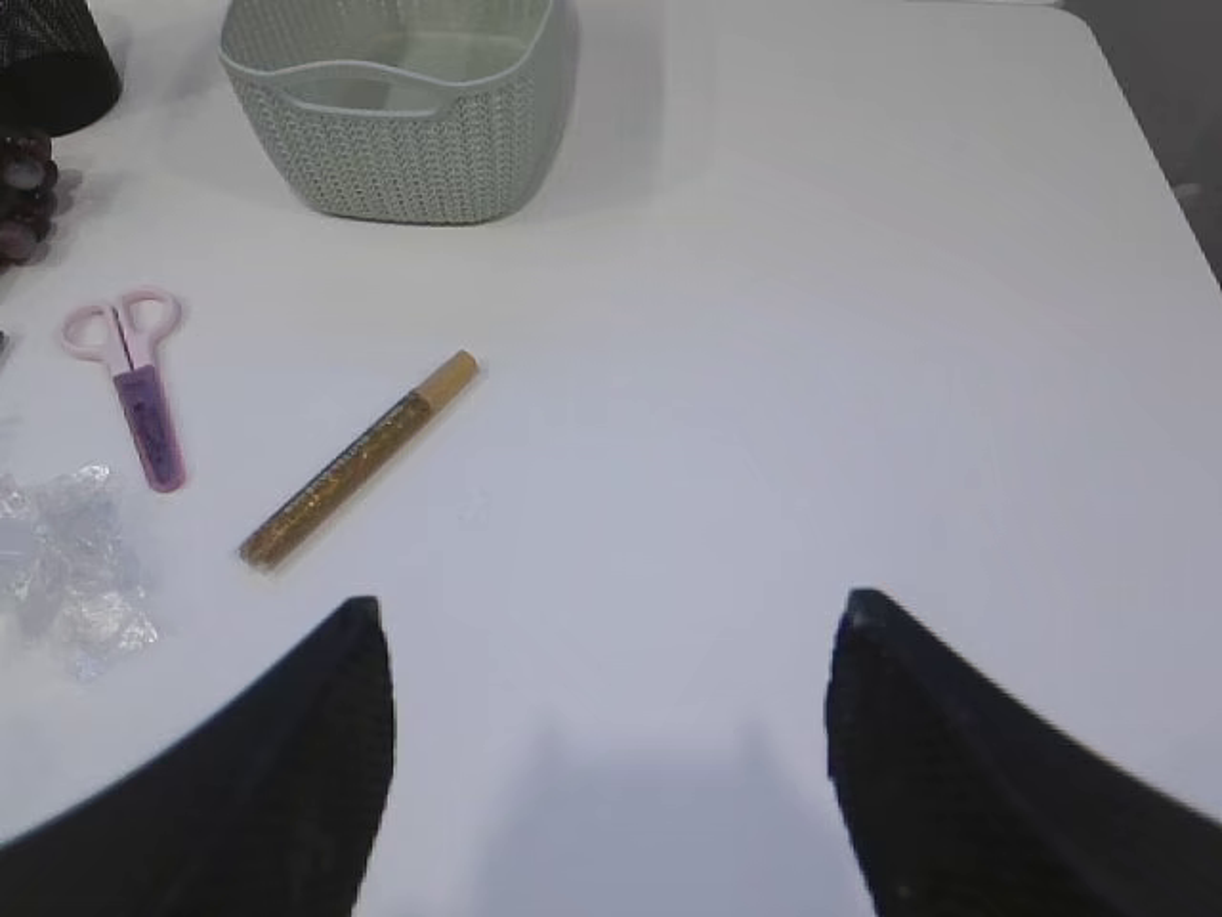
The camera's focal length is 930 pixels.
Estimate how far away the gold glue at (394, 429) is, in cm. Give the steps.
Physical size ≈ 12.9 cm
Edges: (250, 563), (473, 357)
Size in the image = √((473 − 250)² + (563 − 357)²) = 304 px
Depth = focal length × physical size ÷ size in the image = 930 × 12.9 ÷ 304 = 39.5 cm
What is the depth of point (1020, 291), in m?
0.467
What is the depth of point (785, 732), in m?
0.333
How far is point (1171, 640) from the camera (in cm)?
35.6
